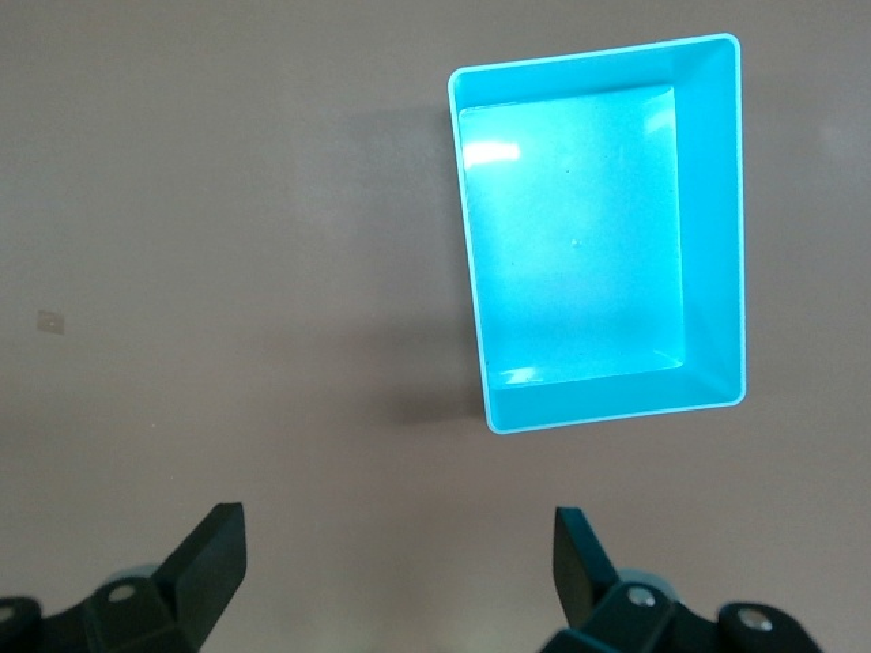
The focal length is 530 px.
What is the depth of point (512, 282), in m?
0.559
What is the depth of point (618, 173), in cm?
54.0
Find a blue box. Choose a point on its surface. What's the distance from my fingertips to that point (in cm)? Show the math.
Where the fingertips would meet: pixel (404, 520), depth ≈ 16.4 cm
Blue box: pixel (600, 157), depth ≈ 53.7 cm
Forward = object depth − fingertip depth = 53.7 − 16.4 = 37.3 cm
Right of the fingertips ≈ 17.7 cm
Down from the fingertips ≈ -23.5 cm
Straight-line distance = √(forward² + right² + down²) = √(37.3² + 17.7² + (-23.5)²) = 47.5 cm
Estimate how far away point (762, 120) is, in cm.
53.2
